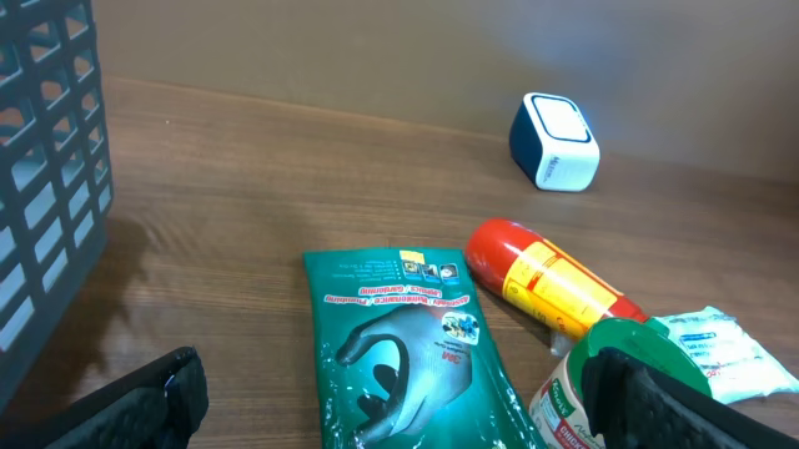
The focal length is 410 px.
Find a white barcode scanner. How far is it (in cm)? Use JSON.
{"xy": [553, 144], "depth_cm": 50.6}
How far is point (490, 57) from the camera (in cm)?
57.2
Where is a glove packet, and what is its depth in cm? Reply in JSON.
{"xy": [417, 392], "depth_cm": 24.5}
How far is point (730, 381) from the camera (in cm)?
30.2
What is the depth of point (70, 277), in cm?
25.3
